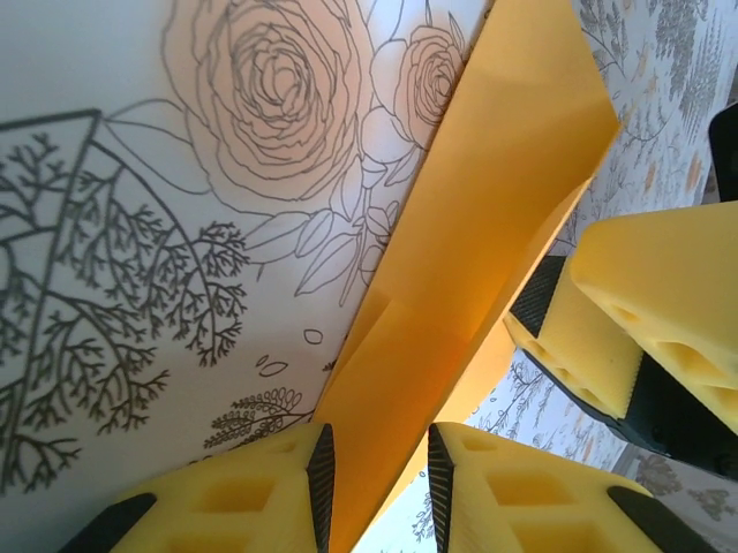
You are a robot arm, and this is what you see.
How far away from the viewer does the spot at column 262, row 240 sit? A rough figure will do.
75 mm
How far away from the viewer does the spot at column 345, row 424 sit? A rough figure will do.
99 mm
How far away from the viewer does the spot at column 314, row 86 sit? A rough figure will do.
76 mm
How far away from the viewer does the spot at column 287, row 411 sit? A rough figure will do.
89 mm
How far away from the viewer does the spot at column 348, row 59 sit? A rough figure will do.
80 mm
